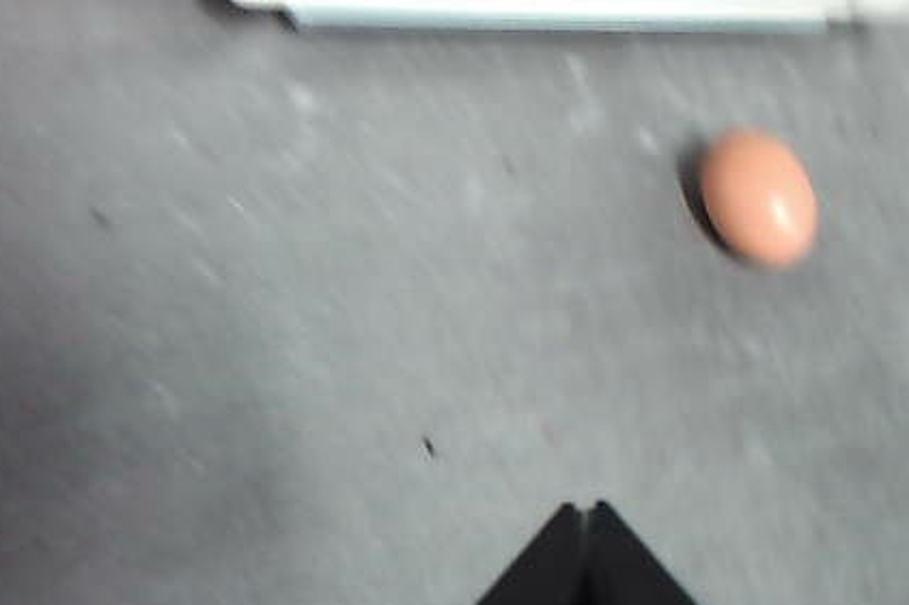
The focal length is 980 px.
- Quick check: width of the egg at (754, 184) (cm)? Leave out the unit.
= 4.7
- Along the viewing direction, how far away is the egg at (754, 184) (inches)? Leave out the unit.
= 16.2
